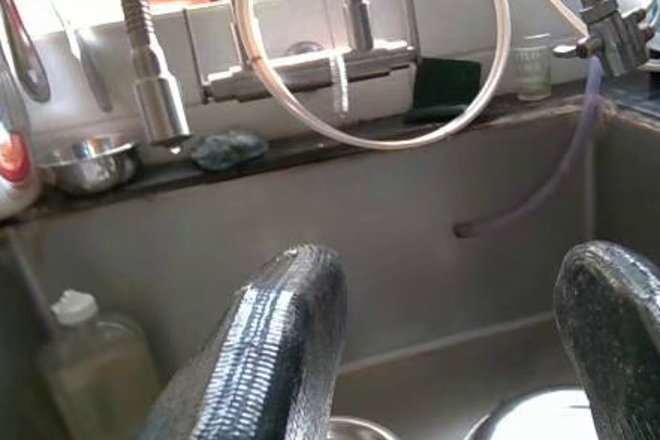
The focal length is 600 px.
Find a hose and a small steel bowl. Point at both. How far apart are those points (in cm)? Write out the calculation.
Hose: pixel (532, 204), depth ≈ 58.0 cm
Small steel bowl: pixel (89, 166), depth ≈ 49.0 cm
Gap across the image ≈ 38.7 cm
Depth gap = 58.0 − 49.0 = 9.0 cm
Straight-line distance = √(gap across the image² + depth gap²) = √(38.7² + 9.0²) = 39.7 cm
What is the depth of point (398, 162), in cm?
53.9
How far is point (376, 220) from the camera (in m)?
0.556
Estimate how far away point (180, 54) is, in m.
0.511
